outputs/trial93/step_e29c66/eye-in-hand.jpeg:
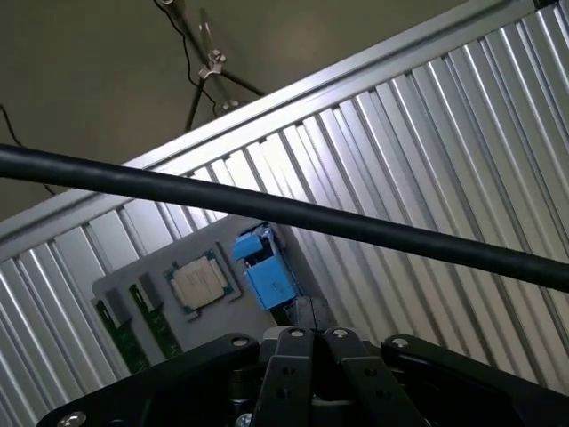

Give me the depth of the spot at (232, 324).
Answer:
35.0 cm
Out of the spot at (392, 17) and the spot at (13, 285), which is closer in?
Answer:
The spot at (13, 285)
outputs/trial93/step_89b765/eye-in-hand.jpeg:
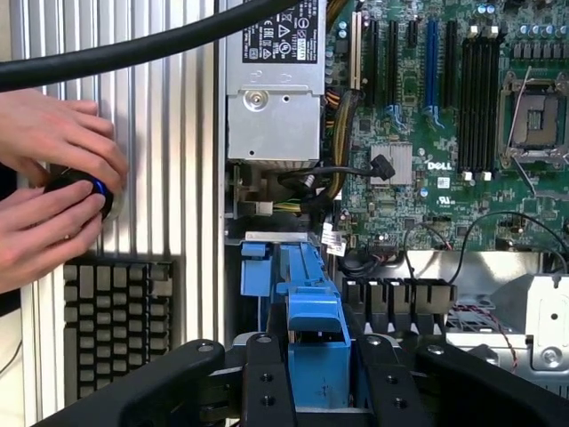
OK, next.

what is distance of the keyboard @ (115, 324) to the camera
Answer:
39.4 cm
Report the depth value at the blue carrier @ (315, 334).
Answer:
11.9 cm
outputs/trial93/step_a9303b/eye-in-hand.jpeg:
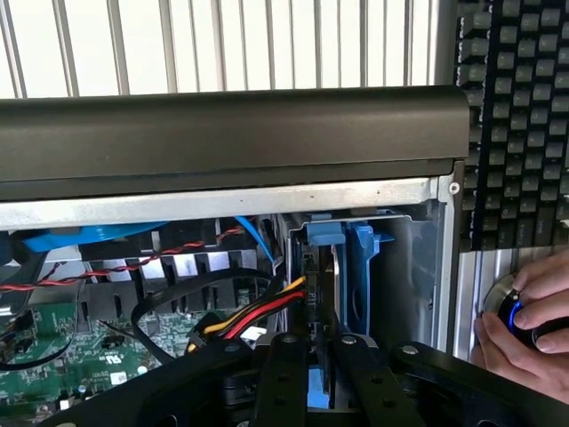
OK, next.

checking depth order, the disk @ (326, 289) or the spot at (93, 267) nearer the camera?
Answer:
The disk @ (326, 289)
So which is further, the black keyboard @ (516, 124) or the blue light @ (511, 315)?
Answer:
The blue light
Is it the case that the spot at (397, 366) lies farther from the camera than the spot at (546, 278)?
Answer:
No
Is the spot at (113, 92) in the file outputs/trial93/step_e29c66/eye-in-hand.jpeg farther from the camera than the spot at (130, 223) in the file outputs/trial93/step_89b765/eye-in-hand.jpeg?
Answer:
Yes
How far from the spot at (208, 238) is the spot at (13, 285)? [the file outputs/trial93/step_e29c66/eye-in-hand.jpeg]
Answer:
20.8 cm
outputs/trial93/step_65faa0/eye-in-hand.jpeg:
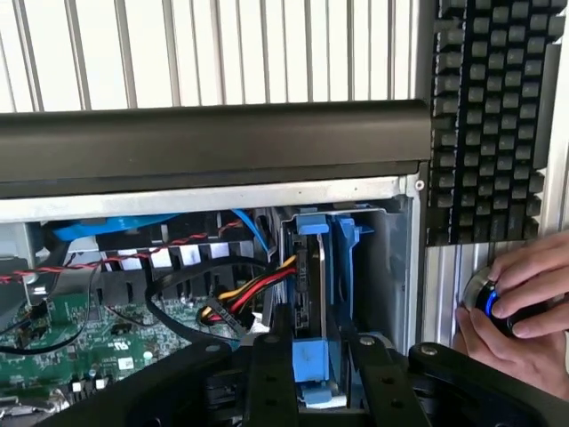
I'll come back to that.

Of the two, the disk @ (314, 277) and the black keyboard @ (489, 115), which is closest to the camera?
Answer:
The disk
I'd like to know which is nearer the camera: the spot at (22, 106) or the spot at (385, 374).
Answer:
The spot at (385, 374)
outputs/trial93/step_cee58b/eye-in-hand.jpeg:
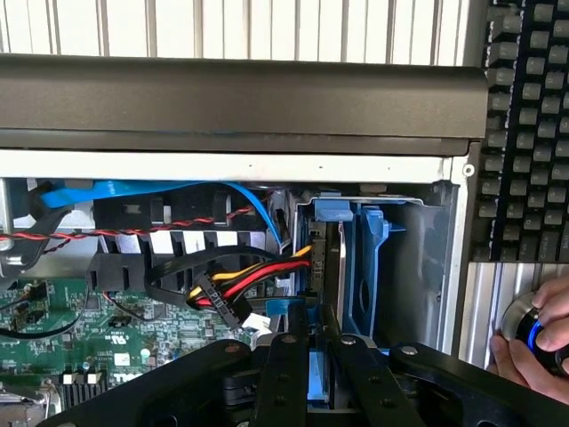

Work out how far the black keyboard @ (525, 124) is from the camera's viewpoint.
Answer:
27.9 cm
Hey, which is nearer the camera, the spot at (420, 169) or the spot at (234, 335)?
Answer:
The spot at (420, 169)
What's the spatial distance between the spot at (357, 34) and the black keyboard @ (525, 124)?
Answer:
15.8 cm
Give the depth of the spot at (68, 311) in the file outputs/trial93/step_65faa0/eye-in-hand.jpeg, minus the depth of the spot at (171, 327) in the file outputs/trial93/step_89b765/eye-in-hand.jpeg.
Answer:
-8.0 cm
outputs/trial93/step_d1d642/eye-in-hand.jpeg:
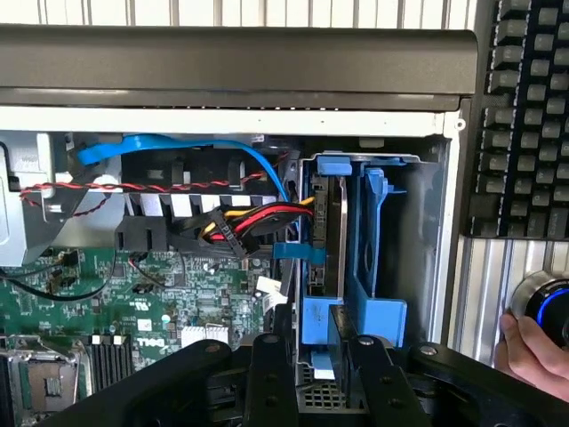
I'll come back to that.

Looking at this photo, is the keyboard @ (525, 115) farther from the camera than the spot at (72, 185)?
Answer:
Yes
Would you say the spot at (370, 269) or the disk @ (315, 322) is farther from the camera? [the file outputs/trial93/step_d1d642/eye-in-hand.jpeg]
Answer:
The spot at (370, 269)
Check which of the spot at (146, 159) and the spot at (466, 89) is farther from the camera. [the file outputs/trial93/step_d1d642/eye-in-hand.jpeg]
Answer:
The spot at (146, 159)
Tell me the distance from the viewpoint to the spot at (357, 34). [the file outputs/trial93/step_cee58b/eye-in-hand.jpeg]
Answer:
30.3 cm
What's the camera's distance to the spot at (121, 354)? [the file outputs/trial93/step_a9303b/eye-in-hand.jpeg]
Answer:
31.1 cm
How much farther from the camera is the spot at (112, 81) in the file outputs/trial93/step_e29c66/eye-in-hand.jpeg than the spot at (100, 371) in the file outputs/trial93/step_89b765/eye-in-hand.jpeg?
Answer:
80.7 cm
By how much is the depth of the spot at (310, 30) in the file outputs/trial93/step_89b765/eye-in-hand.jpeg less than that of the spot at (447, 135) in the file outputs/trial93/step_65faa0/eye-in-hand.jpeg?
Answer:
8.8 cm
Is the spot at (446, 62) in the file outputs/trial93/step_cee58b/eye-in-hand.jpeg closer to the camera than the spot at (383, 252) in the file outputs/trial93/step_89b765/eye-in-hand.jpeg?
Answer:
Yes
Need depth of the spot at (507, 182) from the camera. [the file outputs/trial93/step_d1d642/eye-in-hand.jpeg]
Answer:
29.9 cm
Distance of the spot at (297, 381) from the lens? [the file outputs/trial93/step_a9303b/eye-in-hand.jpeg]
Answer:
8.4 cm
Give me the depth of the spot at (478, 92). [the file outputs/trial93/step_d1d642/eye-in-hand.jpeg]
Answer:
30.5 cm
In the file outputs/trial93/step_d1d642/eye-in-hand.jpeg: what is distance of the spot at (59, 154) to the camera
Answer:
18.0 cm
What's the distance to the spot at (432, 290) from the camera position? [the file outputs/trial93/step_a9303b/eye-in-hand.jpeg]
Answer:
17.4 cm
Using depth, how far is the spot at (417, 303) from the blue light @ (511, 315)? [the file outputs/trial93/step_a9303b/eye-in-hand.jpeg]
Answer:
21.9 cm
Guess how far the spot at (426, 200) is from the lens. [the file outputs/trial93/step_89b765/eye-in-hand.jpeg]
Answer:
38.8 cm
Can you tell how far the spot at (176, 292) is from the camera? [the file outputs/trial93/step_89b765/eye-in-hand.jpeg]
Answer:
41.5 cm
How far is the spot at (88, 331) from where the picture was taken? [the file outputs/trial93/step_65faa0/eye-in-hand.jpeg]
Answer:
33.0 cm
